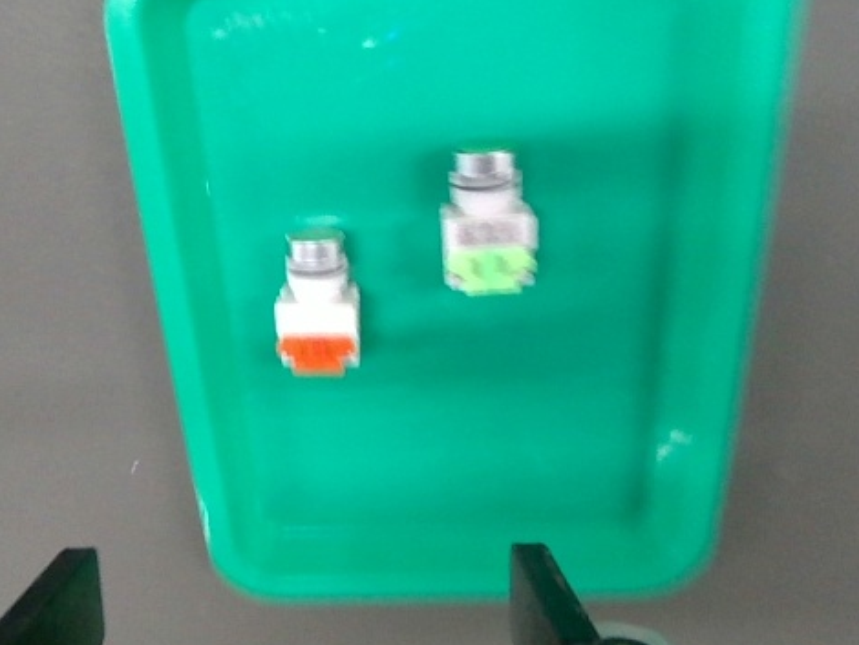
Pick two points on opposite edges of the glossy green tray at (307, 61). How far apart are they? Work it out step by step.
Actual span ≈ 26.4 cm
Edge pixels: (155, 281), (767, 226)
Span in the image = √((767 − 155)² + (281 − 226)²) = 614 px
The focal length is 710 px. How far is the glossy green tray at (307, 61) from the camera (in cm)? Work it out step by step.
Distance = focal length × actual span ÷ span in the image = 710 × 26.4 ÷ 614 = 30.5 cm
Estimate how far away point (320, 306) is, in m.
0.321
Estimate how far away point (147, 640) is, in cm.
45.2
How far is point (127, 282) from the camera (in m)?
0.351
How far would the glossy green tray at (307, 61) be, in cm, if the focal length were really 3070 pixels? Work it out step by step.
Distance = focal length × actual span ÷ span in the image = 3070 × 26.4 ÷ 614 = 132.0 cm
